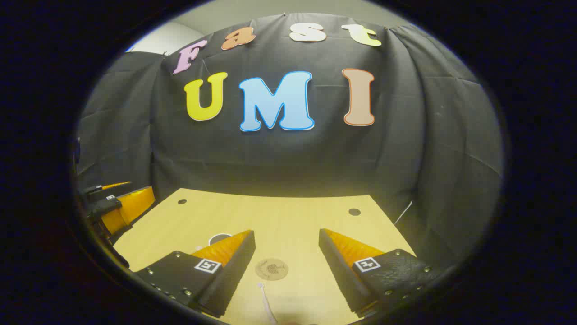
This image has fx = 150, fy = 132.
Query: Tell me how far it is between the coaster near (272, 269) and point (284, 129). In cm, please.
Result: 60.6 cm or so.
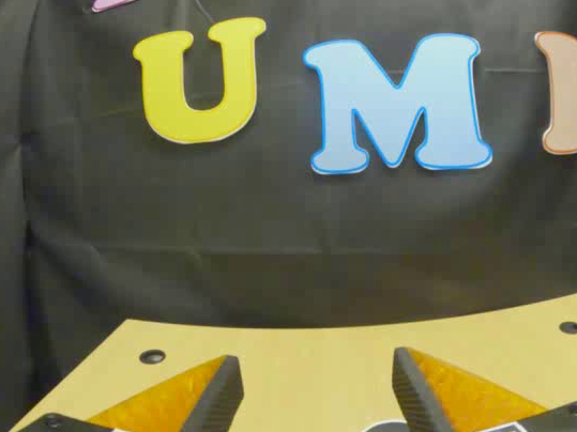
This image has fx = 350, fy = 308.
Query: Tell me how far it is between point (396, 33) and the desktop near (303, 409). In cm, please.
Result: 88.5 cm or so.
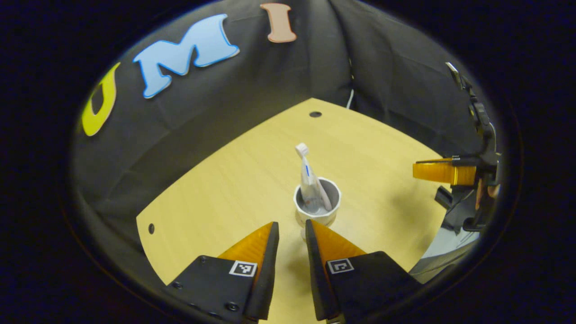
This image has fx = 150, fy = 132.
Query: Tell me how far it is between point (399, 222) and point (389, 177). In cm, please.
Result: 14.6 cm or so.
